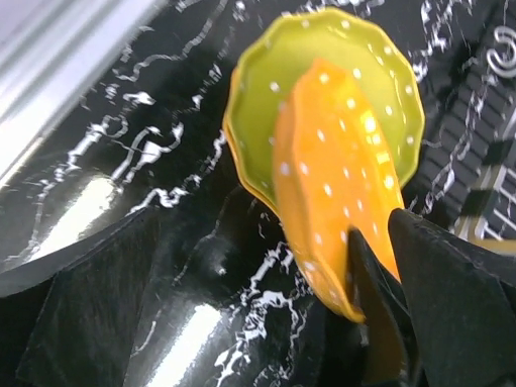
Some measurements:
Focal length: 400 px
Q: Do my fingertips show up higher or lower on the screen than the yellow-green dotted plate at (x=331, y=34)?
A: lower
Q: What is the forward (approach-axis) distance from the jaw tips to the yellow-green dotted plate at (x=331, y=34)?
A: 0.25 meters
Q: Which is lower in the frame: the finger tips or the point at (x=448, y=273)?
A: the point at (x=448, y=273)
